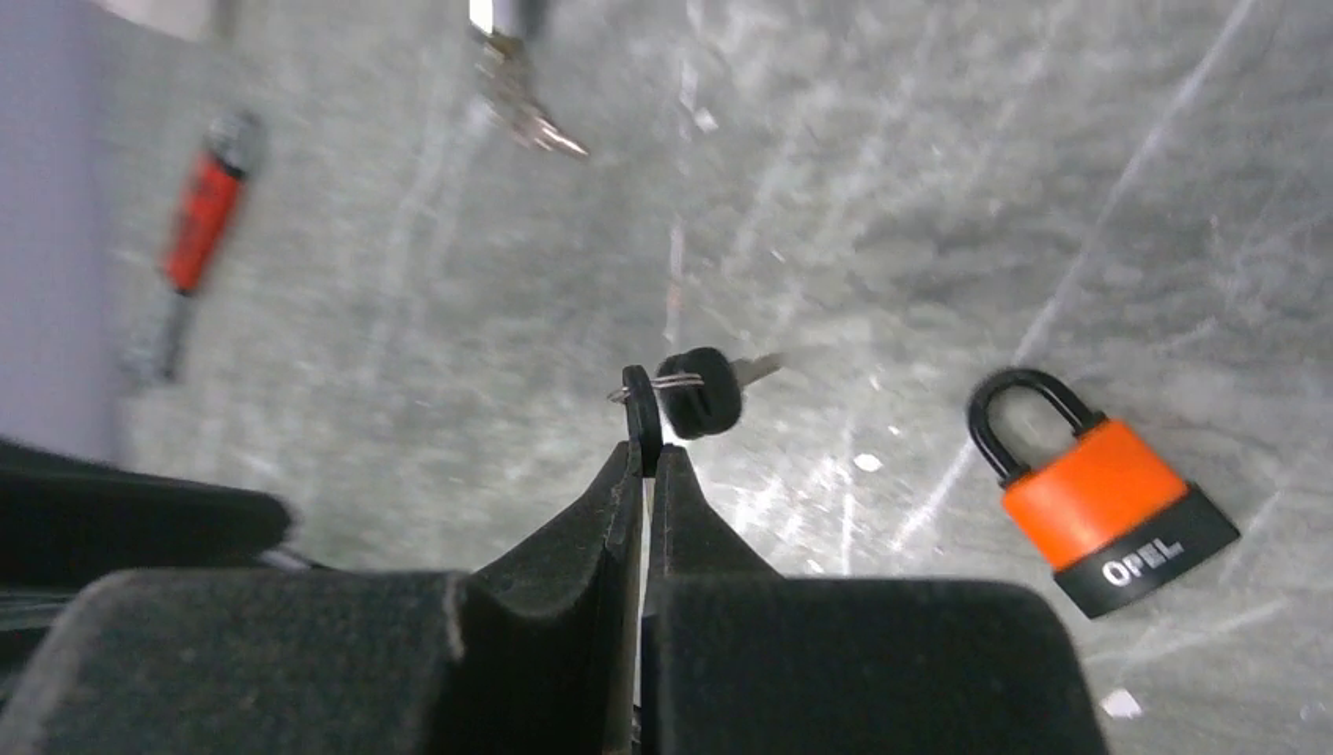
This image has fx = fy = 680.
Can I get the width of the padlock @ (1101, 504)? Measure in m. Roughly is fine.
0.04
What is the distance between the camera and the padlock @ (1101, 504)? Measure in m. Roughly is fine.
0.19
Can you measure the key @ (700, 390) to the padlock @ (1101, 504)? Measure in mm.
125
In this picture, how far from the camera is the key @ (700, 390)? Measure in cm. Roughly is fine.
15
